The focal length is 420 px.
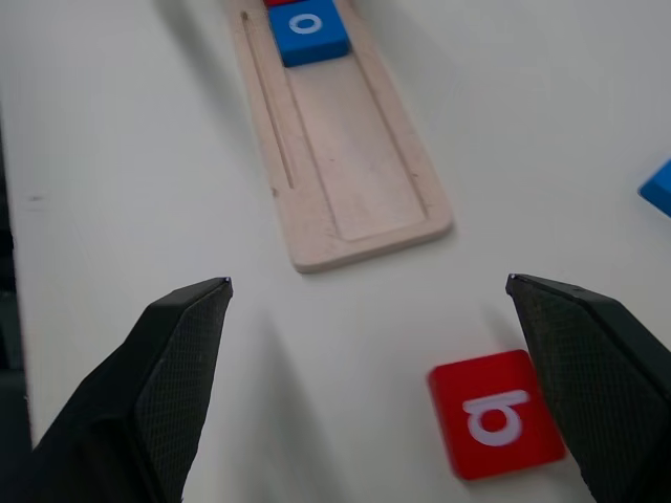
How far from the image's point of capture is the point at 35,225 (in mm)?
153

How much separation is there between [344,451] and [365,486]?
11mm

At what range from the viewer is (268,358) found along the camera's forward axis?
0.134 m

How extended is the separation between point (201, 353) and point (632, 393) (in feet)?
0.243

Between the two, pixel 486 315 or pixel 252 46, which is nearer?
pixel 486 315

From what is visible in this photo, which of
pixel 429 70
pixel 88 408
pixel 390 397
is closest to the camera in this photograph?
pixel 88 408

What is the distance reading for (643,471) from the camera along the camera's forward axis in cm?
6.1

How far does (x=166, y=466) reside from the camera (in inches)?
2.53

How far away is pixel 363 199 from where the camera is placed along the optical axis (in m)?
0.154

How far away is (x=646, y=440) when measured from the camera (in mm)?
60

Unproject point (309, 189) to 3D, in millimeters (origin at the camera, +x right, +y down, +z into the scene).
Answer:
(-8, -24, 157)

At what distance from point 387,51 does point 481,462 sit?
0.162m

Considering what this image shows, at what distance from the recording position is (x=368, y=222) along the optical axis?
0.492 feet

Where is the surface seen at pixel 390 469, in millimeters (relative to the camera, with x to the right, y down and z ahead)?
(18, 64, 120)

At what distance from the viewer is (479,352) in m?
0.131

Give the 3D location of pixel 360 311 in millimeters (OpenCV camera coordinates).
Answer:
(10, 20, 139)

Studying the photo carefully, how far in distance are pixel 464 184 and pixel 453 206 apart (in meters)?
0.011

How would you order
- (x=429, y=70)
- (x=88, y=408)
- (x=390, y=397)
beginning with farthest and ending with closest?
1. (x=429, y=70)
2. (x=390, y=397)
3. (x=88, y=408)

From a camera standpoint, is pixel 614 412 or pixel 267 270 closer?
pixel 614 412

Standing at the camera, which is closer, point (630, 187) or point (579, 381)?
point (579, 381)

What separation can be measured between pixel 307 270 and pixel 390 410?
5.3 cm

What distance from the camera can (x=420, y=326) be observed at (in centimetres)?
13.6

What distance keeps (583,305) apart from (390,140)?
107mm
